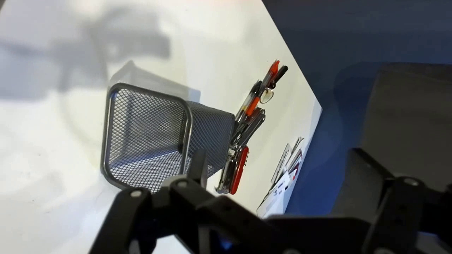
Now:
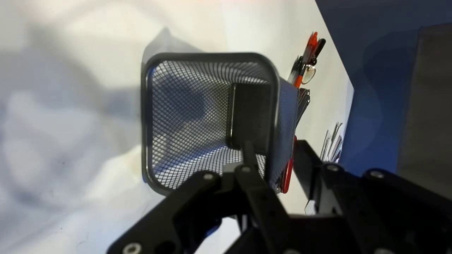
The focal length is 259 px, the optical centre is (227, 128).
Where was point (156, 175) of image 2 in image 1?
[111, 169]
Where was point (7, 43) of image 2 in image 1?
[9, 75]
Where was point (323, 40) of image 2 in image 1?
[286, 67]
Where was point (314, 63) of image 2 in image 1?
[273, 87]
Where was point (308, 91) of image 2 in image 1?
[263, 110]
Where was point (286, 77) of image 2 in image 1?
[244, 98]
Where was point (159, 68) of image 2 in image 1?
[120, 92]
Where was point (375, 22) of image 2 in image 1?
[349, 50]
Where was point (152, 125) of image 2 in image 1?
[111, 132]
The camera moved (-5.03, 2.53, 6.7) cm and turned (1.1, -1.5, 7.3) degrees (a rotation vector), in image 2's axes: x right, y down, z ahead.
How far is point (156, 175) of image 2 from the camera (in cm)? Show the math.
Match in image 1: (111, 169)
Lens distortion: small
Without the rotation = (111, 169) rotated by (-1.1, 1.5, -7.3) degrees = (125, 188)
Parallax in x = 125 - 156 = -31 px
Pixels from centre = 125 - 227 = -102 px
Depth = (focal length * move right - pixels from centre * move ahead) / parallax = (259 * (-5.03) - (-102) * 6.7) / (-31) = (-1302.77 - (-683.4)) / (-31) = -619.37 / (-31) = 20.0 cm
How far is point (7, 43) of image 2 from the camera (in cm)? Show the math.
Match in image 1: (9, 75)
Lens distortion: small
Without the rotation = (9, 75) rotated by (-1.1, 1.5, -7.3) degrees = (16, 108)
Parallax in y = 108 - 43 = 65 px
Pixels from centre = 108 - 128 = -20 px
Depth = (focal length * move down - pixels from centre * move ahead) / parallax = (259 * 2.53 - (-20) * 6.7) / 65 = (655.27 - (-134)) / 65 = 789.27 / 65 = 12.1 cm
